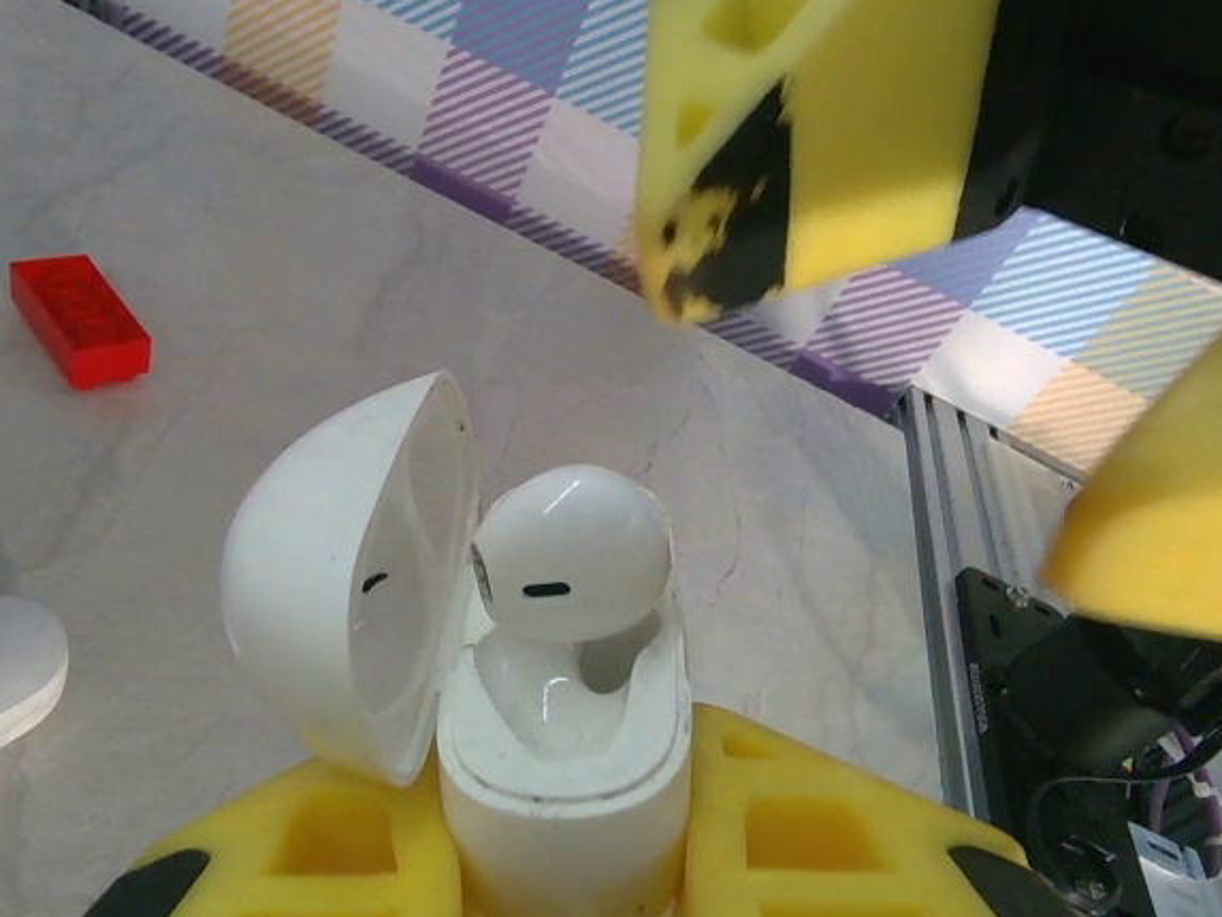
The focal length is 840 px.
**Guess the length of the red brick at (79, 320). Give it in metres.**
0.067 m

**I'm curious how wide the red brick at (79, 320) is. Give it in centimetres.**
3.6 cm

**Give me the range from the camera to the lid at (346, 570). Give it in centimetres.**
5.8 cm

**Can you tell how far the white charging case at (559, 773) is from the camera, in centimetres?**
5.9 cm

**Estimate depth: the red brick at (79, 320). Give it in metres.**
0.346 m

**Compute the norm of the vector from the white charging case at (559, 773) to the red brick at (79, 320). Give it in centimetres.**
35.9 cm

